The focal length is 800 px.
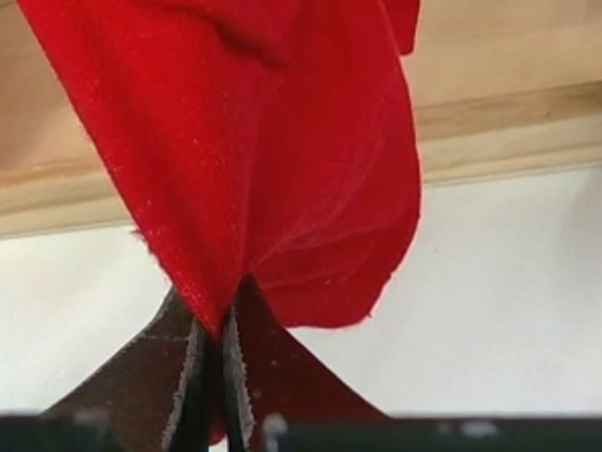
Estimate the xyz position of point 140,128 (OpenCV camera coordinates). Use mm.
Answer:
(-22, -13, 106)

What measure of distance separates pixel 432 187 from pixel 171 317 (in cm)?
34.2

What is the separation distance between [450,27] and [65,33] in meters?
0.424

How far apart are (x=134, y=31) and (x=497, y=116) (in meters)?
0.318

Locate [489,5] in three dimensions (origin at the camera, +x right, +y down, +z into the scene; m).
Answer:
(0.117, -0.138, 0.498)

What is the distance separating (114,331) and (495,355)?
0.657 feet

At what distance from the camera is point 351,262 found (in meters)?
0.170

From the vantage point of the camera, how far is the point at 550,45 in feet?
1.546

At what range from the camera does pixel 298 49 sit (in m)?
0.128

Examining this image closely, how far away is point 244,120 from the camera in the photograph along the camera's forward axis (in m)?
0.116

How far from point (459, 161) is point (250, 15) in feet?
1.052

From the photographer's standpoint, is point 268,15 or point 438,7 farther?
point 438,7

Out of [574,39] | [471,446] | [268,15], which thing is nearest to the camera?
[471,446]

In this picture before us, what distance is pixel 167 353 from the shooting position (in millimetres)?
99

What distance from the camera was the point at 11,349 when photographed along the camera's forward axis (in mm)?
444

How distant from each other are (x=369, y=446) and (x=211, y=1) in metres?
0.084

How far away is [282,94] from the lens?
127 millimetres

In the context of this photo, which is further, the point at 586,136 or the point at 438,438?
the point at 586,136

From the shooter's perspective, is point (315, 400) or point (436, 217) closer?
point (315, 400)

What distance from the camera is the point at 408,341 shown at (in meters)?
0.400

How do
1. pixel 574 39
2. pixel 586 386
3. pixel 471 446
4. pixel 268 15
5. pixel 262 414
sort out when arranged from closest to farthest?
pixel 471 446, pixel 262 414, pixel 268 15, pixel 586 386, pixel 574 39

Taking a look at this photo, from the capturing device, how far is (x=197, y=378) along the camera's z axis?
0.091 meters

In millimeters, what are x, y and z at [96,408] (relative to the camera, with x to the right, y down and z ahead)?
(-20, 18, 79)
